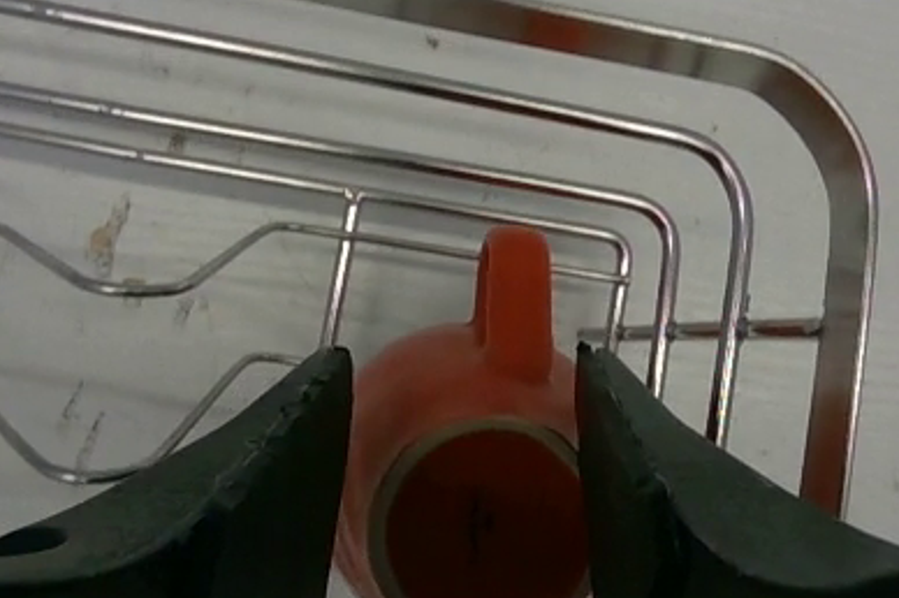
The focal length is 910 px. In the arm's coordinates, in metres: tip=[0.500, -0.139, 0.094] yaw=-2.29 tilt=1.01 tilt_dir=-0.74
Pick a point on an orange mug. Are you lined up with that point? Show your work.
Orange mug: pixel (462, 545)
Where the gripper would land if it went straight down: (455, 418)
Offset right in the image ≈ 0.001 m
Offset up in the image ≈ -0.018 m
Image right, in the arm's axes = (cos(yaw), sin(yaw)) = (cos(-2.29), sin(-2.29)) = (-0.659, -0.752)
Image up, in the arm's axes = (-sin(yaw), cos(yaw)) = (0.752, -0.659)
Move = offset right × image right + offset up × image up = 0.001 × (-0.659, -0.752) + (-0.018) × (0.752, -0.659) = (-0.014, 0.011) m
Target = tip + move = (0.500, -0.139) + (-0.014, 0.011) = (0.486, -0.128) m
Length of the move = √((-0.014)² + 0.011²) = 0.018 m
Lined up (within 0.02 m)? 0.018 < 0.02, so yes
